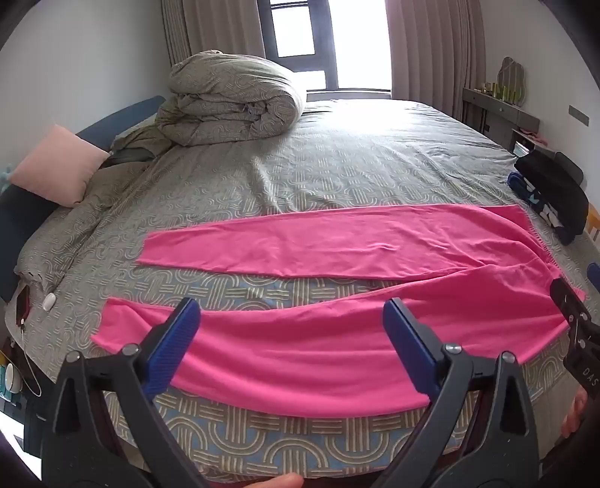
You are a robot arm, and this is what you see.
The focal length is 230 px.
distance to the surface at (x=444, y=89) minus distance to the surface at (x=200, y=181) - 115.2 cm
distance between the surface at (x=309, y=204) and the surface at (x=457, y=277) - 31.2 cm
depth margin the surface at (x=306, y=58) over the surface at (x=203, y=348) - 174.8 cm
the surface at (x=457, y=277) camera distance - 24.7 cm
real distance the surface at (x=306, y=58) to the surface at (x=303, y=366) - 276.4 cm
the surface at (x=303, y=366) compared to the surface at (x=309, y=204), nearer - the surface at (x=303, y=366)
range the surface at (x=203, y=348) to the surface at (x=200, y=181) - 51.4 cm
